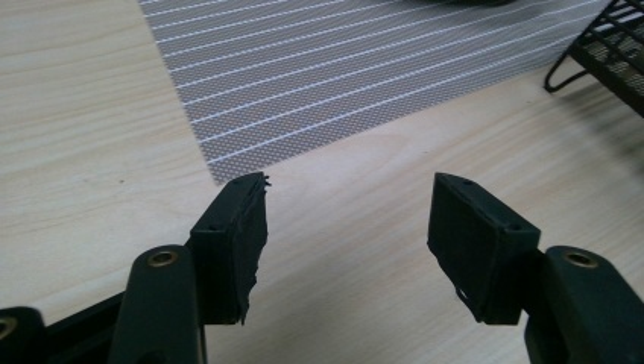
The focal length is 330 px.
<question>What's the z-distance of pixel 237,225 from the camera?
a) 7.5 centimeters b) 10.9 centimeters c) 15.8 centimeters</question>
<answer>a)</answer>
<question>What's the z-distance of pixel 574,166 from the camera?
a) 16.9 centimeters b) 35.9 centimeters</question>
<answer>a)</answer>
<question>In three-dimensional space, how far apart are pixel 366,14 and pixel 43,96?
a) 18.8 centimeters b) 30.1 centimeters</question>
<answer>a)</answer>
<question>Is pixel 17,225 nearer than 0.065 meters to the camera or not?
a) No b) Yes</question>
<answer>a)</answer>
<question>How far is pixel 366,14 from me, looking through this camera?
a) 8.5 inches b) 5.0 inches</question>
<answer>a)</answer>
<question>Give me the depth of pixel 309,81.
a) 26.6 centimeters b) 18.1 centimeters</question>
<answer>b)</answer>
